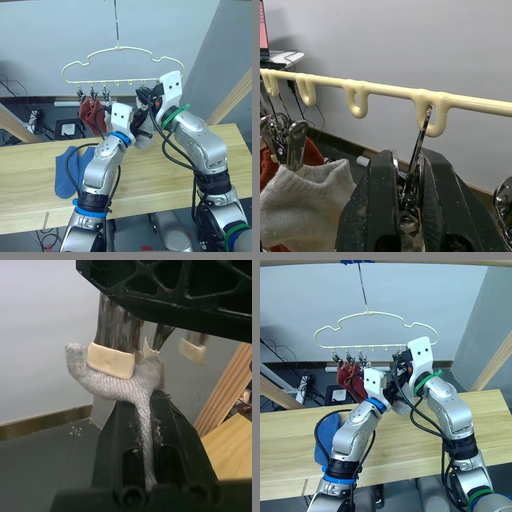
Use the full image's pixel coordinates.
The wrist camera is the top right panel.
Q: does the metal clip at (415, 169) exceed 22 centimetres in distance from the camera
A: no
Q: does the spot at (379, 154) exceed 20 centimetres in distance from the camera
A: no
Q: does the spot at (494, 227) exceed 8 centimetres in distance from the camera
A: no
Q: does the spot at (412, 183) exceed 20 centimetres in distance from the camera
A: no
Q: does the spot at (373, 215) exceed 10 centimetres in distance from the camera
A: no
